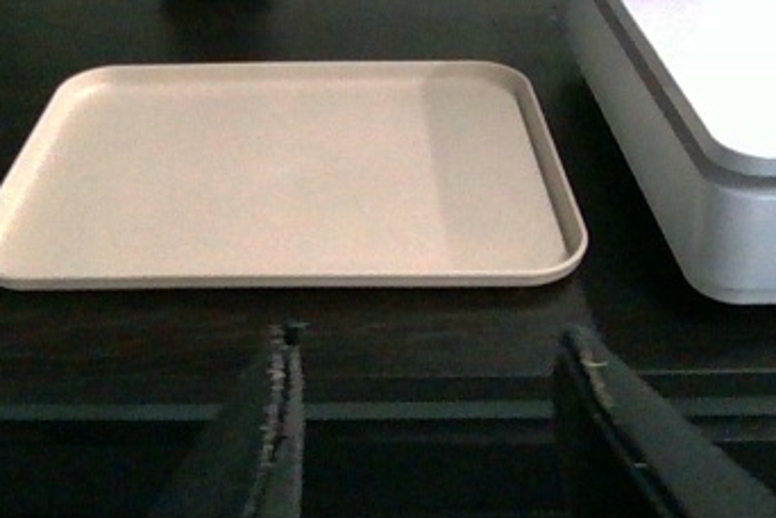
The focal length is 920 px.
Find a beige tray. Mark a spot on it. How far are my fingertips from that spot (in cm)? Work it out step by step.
Where the fingertips would meet: at (420, 347), depth ≈ 10.0 cm
Beige tray: at (271, 173), depth ≈ 51.4 cm
Forward = object depth - fingertip depth = 51.4 - 10.0 = 41.4 cm
Right of the fingertips ≈ -4.8 cm
Down from the fingertips ≈ -0.4 cm
Total distance = sqrt(forward^2 + right^2 + down^2) = sqrt(41.4^2 + (-4.8)^2 + (-0.4)^2) = 41.7 cm
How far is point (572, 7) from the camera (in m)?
0.594
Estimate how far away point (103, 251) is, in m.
0.456
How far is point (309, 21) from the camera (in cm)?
69.5
